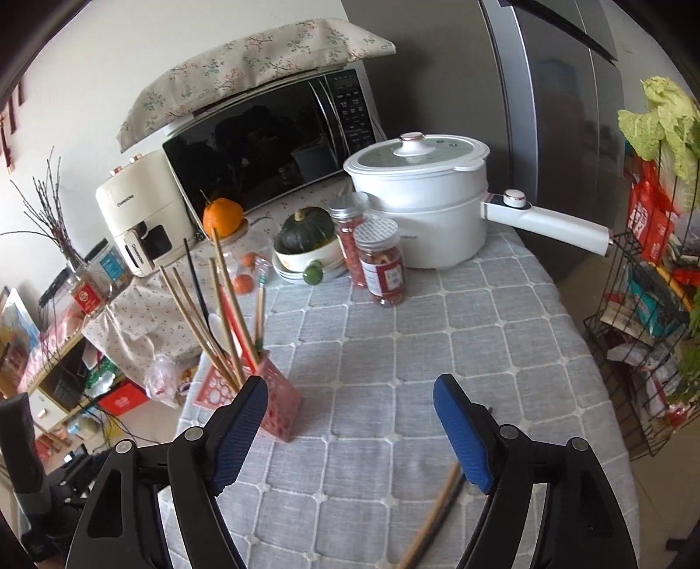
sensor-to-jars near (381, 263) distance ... 340 mm.
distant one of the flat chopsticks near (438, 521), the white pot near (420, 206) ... The white pot.
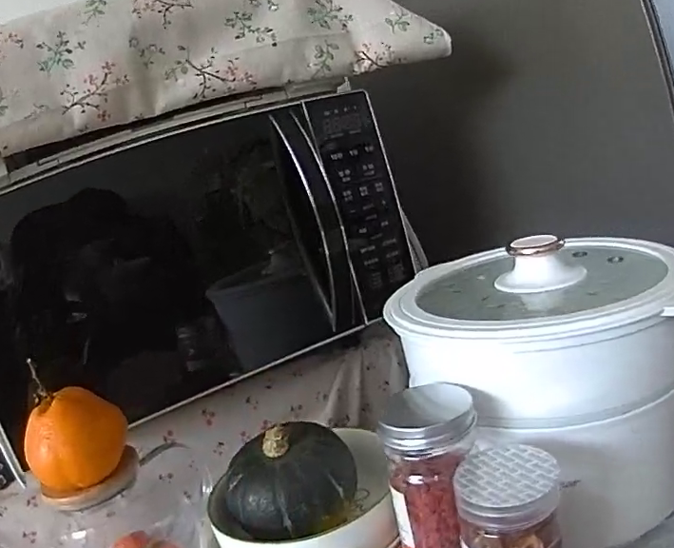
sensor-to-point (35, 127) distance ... 424 mm.
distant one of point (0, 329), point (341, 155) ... Point (341, 155).
